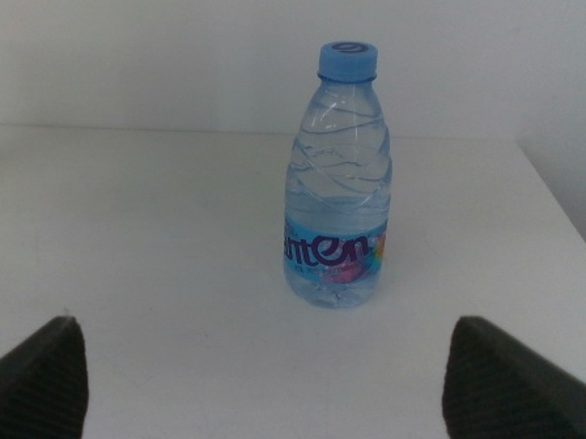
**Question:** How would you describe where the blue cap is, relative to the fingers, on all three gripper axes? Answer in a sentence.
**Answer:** I can touch the blue cap with my fingertips by moving 53 millimetres to the right, 38 millimetres up and 221 millimetres forward.

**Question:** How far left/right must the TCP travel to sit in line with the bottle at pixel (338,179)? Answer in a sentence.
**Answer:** Lining my fingers up with the bottle at pixel (338,179) takes a sideways move of 53 millimetres to the right.

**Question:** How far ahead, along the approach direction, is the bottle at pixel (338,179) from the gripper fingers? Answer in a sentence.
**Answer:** The along-axis distance from the fingertips to the bottle at pixel (338,179) works out to 226 millimetres.

